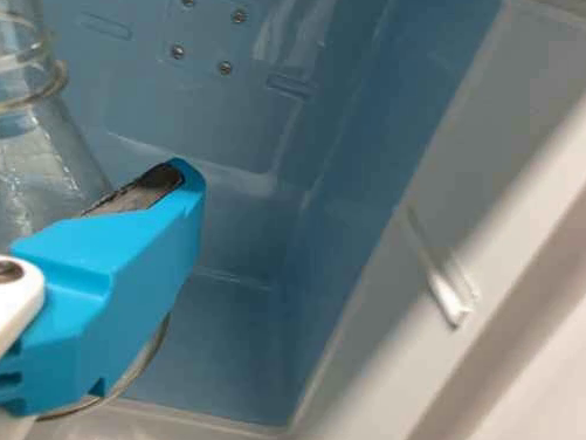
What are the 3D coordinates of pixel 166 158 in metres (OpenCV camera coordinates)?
(-0.084, -0.041, 0.333)

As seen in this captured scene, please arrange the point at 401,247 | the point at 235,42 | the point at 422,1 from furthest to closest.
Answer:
the point at 235,42
the point at 422,1
the point at 401,247

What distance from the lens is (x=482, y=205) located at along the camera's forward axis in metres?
0.17

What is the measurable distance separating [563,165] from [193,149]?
0.24 m

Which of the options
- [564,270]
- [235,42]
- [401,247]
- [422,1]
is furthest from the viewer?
[235,42]

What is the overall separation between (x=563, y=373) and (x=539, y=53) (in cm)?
9.2

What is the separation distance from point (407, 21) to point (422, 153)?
0.295 feet

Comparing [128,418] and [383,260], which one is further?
[128,418]

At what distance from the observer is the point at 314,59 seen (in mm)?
308

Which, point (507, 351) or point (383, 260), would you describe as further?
point (383, 260)

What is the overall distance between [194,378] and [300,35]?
0.21 meters

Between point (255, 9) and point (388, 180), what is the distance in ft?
0.43

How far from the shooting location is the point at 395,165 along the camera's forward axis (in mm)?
237

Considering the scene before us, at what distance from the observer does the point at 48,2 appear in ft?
0.92

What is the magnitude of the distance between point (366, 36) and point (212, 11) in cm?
9.0

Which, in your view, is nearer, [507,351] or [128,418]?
[507,351]

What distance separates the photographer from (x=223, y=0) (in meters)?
0.29

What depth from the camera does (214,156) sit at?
335 mm

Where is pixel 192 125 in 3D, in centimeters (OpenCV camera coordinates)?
(-6.4, -6.0, 32.3)

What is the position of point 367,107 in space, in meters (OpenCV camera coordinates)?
(0.042, -0.064, 0.294)

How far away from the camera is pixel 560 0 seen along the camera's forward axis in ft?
0.50

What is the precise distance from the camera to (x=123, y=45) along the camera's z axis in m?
0.29

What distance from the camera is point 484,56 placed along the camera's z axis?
18.6 centimetres
